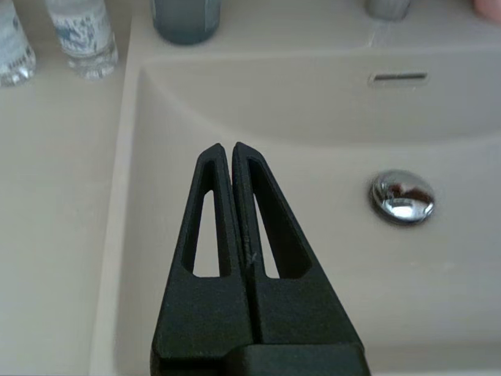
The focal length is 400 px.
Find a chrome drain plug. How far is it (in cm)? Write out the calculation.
Position in the image: (400, 191)
Endpoints: (370, 197), (434, 197)
Size in pixels = 434 - 370 = 64 px
Real size ≈ 6.9 cm
Distance from the camera = focal length * real size / size in pixels = 400 * 6.9 / 64 = 43.1 cm
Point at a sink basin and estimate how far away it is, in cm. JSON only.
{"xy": [460, 291], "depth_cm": 39.3}
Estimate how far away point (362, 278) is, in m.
0.406
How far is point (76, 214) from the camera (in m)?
0.386
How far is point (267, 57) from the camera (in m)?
0.434
